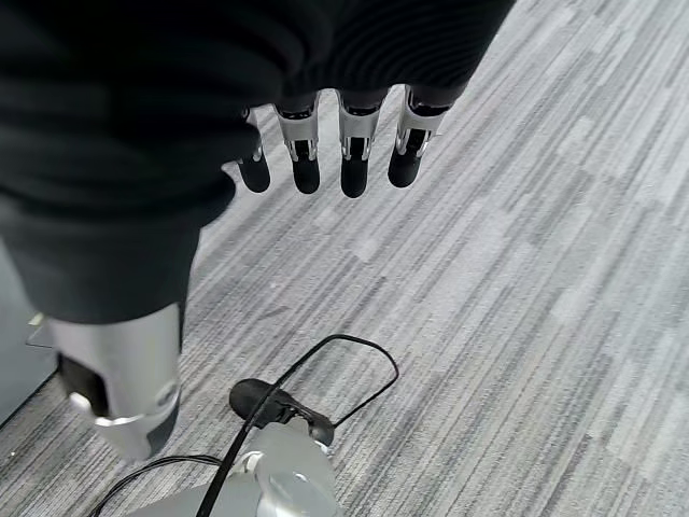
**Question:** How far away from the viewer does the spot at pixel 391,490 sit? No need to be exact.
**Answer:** Approximately 53 cm

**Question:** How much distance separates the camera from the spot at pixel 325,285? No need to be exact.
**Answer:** Approximately 63 cm

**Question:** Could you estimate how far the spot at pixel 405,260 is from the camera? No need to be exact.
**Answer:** Approximately 64 cm

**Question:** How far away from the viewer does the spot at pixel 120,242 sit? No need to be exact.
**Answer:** Approximately 6 cm

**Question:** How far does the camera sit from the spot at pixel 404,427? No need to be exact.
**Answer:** Approximately 56 cm

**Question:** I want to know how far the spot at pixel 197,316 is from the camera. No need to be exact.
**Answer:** Approximately 62 cm

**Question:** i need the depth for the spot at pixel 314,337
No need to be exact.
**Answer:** Approximately 60 cm

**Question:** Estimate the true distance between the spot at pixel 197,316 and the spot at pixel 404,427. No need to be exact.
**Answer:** Approximately 40 cm

